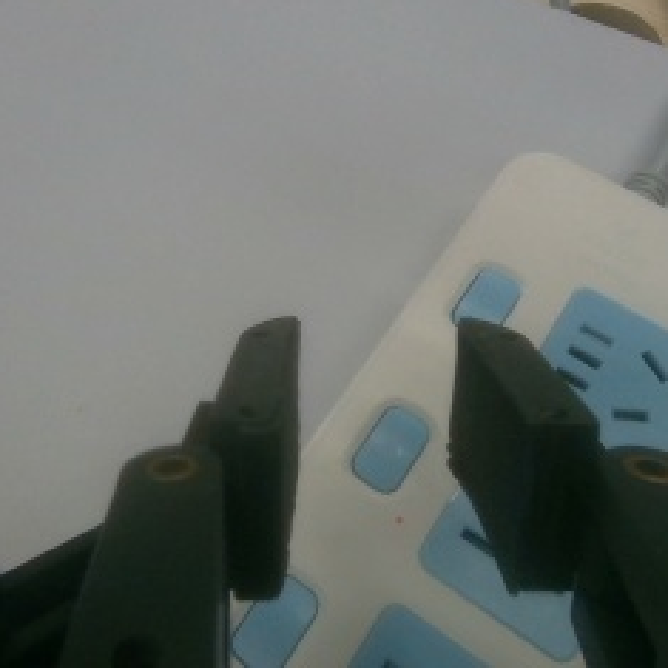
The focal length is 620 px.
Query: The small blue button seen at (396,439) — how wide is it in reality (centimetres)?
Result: Maybe 1.0 centimetres.
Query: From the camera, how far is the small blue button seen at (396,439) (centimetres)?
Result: Roughly 13.3 centimetres.
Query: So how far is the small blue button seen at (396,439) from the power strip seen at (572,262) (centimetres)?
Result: About 6.2 centimetres, straight-line.
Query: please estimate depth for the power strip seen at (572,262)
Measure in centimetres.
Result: About 14.9 centimetres.
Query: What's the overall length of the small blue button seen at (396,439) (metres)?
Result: My estimate is 0.018 metres.
